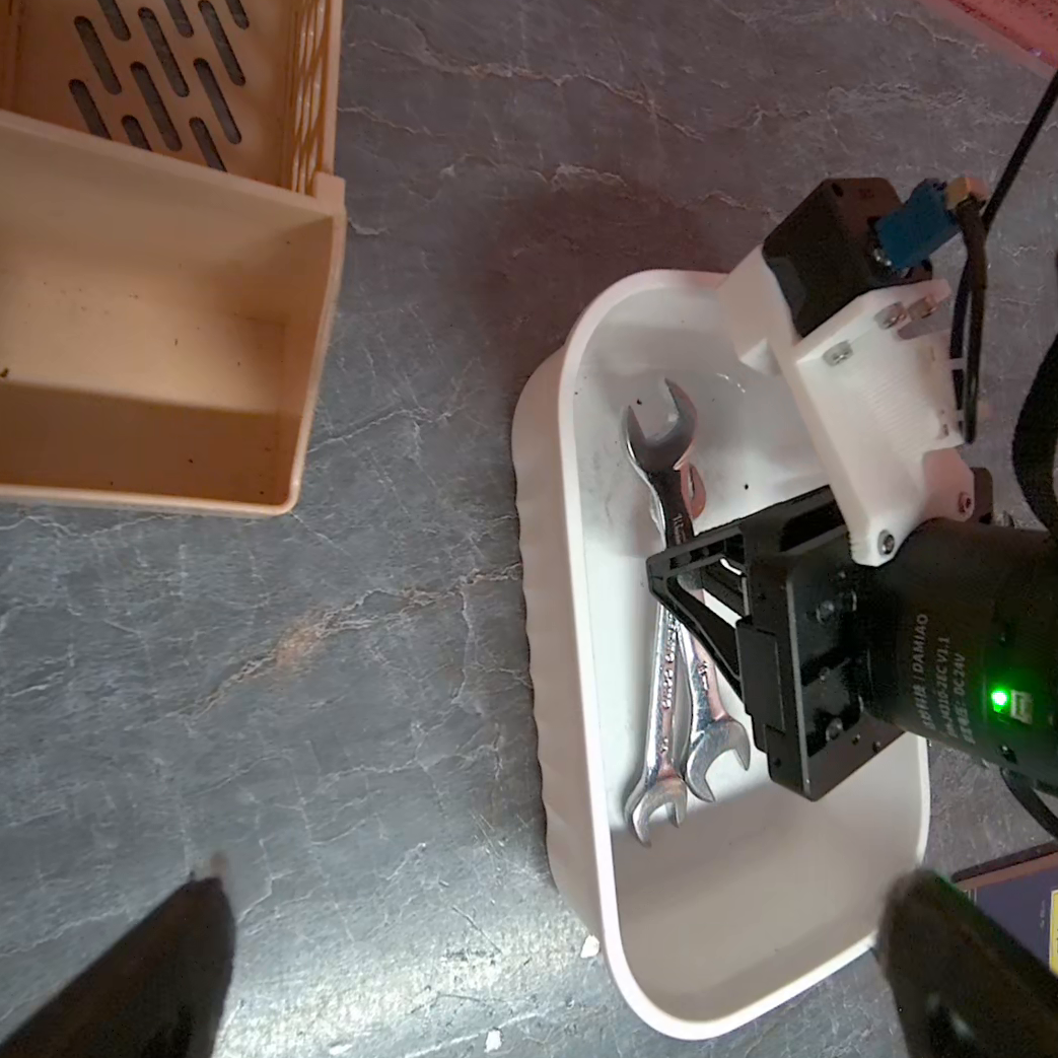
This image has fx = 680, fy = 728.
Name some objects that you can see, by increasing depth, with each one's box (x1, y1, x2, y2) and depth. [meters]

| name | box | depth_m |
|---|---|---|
| silver metal wrench | [623, 382, 696, 844] | 0.291 |
| white plastic tray | [512, 271, 929, 1040] | 0.296 |

